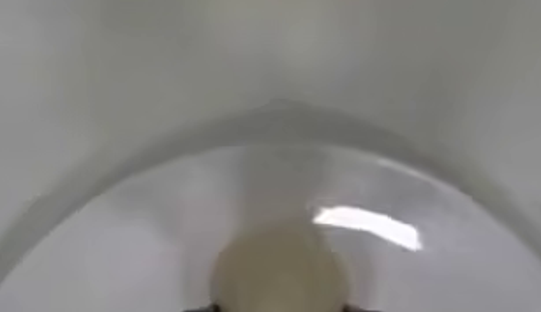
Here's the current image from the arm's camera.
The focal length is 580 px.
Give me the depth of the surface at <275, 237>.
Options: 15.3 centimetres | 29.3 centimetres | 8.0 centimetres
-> 29.3 centimetres
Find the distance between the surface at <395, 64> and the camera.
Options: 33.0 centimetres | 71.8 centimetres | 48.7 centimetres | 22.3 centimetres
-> 33.0 centimetres
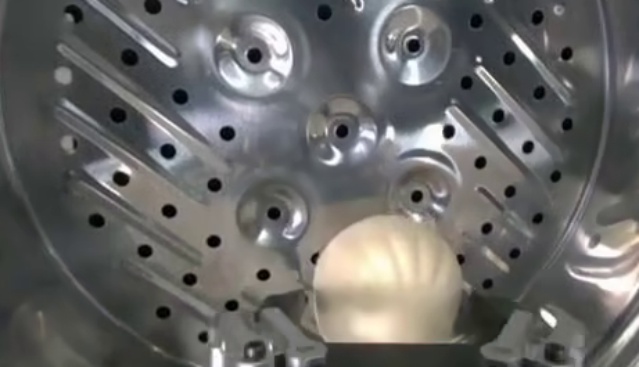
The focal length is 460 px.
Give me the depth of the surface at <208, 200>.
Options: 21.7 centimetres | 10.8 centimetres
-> 21.7 centimetres
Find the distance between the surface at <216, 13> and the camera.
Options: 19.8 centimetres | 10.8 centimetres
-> 19.8 centimetres
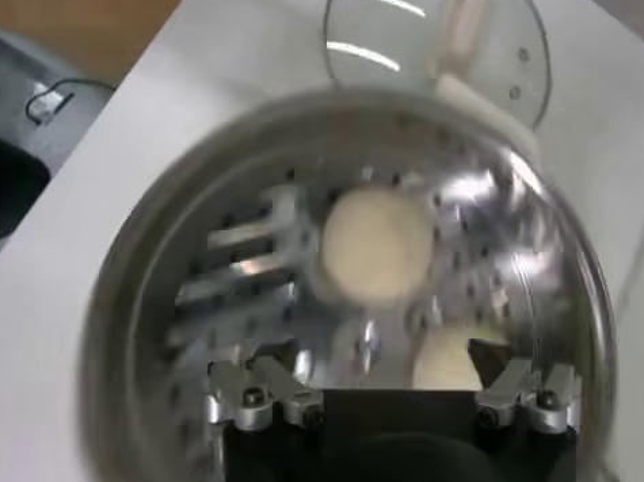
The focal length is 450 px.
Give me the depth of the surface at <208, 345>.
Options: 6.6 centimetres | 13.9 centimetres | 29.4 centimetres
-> 29.4 centimetres
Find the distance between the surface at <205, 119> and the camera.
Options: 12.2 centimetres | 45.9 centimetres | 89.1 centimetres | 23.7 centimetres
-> 45.9 centimetres
